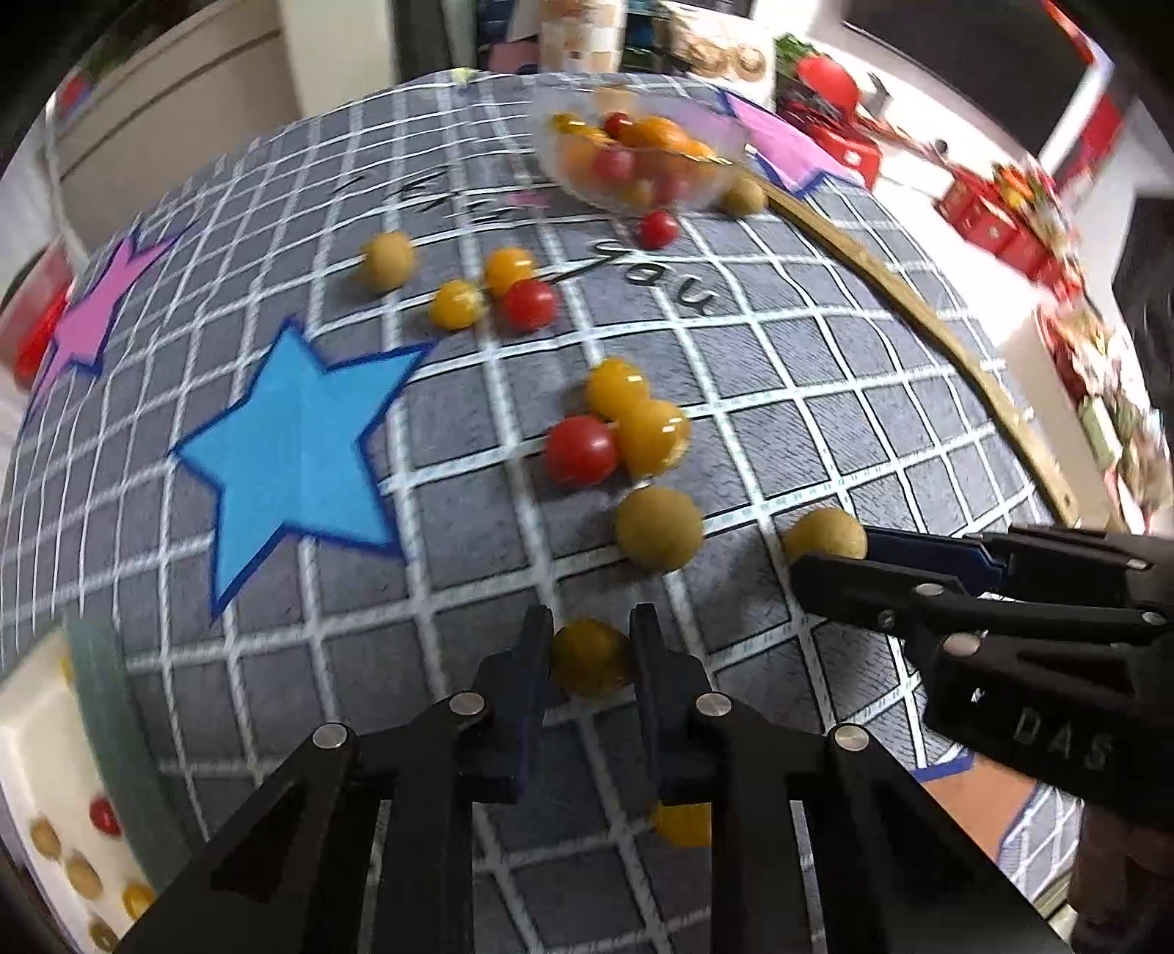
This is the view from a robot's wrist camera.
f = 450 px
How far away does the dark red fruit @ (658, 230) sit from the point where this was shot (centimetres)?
18.9

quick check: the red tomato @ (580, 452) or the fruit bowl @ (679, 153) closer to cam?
red tomato

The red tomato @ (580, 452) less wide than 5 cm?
Yes.

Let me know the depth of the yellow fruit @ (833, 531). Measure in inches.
5.0

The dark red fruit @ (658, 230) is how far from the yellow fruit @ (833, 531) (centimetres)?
16.0

